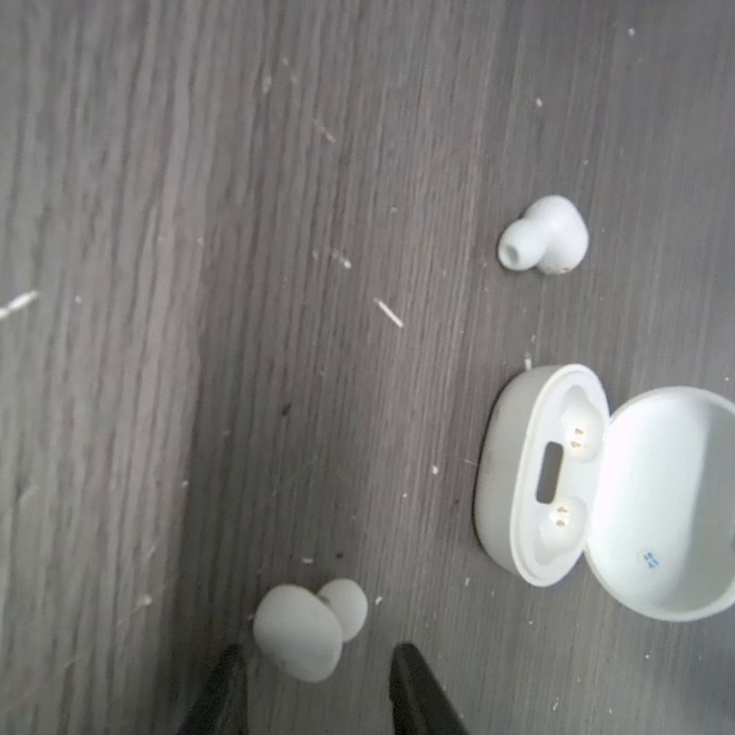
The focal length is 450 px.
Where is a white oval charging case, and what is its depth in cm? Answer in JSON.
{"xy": [646, 490], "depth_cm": 13.1}
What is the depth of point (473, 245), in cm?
12.6
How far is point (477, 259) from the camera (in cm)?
12.8
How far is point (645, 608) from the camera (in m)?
0.126
